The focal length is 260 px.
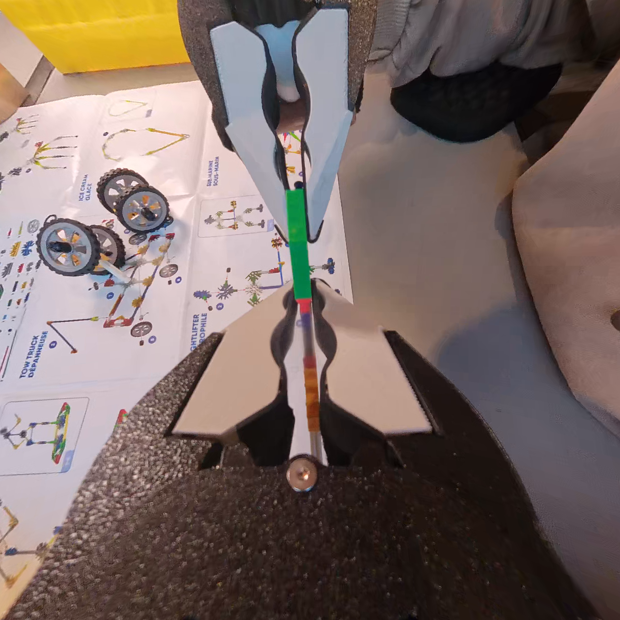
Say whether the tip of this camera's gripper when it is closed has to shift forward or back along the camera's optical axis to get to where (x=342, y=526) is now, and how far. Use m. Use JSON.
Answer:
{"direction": "back", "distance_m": 0.108}

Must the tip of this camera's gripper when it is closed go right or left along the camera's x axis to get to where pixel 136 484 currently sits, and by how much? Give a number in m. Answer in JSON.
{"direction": "left", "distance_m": 0.036}

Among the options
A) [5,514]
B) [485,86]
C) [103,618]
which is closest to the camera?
[103,618]

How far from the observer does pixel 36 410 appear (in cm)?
20.4

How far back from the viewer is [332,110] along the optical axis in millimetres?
126

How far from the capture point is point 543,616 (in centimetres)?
3.7

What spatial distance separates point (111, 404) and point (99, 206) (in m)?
0.208

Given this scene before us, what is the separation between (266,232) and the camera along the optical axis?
24.8cm

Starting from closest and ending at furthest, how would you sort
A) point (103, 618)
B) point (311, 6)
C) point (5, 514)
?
point (103, 618) → point (311, 6) → point (5, 514)

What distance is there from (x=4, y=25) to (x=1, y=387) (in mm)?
629

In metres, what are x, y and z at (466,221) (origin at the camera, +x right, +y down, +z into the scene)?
(0.141, -0.080, 0.233)

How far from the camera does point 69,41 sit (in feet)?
1.075

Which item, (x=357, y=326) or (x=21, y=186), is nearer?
(x=357, y=326)

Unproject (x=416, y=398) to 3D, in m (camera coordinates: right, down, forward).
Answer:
(0.029, 0.025, 0.072)

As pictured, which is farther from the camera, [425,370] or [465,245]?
[465,245]

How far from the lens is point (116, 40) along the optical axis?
0.326 metres

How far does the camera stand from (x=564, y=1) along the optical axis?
0.705 ft

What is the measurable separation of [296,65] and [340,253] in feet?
0.432

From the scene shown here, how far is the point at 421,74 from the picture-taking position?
274mm

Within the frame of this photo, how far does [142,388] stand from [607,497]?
0.320 m

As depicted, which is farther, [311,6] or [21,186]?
[21,186]

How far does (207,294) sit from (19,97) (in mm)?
416

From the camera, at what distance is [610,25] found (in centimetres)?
21.4

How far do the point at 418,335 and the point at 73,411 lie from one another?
0.274 m

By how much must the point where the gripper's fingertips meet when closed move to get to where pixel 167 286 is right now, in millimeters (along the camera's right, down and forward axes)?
(-129, -6, 83)

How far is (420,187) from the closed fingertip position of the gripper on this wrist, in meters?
0.177

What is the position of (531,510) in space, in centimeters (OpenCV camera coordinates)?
(4.3, 3.9, 5.1)
